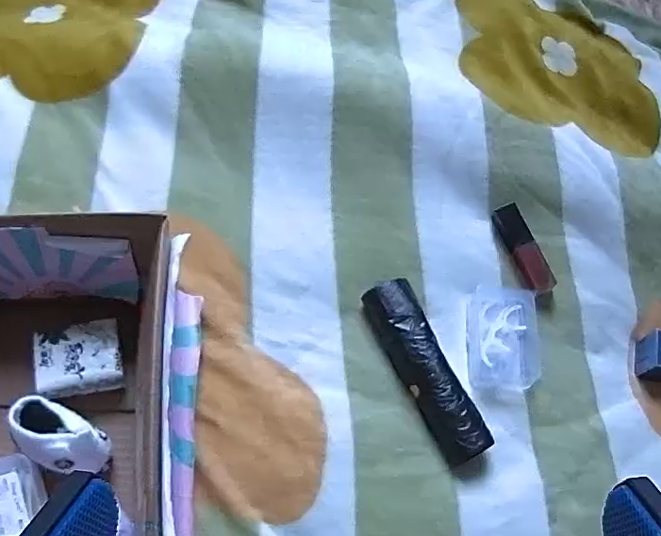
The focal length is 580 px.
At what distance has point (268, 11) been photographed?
58.5 cm

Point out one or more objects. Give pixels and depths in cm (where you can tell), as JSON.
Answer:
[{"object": "small white printed packet", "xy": [78, 356], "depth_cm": 36.6}, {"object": "cardboard box", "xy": [154, 493], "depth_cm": 25.9}, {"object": "clear labelled case", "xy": [3, 513]}]

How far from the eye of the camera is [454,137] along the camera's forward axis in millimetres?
512

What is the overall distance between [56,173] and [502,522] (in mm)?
449

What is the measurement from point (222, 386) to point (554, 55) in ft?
1.651

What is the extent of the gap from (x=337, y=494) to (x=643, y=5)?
2.718ft

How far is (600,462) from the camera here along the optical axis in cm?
41.2

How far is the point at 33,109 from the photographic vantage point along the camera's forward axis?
1.530 feet

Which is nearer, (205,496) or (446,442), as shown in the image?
(205,496)

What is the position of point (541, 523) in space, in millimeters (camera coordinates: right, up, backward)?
(155, -187, -379)

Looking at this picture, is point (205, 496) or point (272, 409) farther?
point (272, 409)

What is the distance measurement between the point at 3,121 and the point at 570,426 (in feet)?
1.825

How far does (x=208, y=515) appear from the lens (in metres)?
0.349

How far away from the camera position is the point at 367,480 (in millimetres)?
380

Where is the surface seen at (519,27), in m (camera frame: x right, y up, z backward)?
(0.211, 0.280, -0.602)

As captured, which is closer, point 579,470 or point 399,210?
point 579,470

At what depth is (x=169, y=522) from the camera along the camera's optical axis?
25.6cm

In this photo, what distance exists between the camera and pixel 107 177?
46.0cm
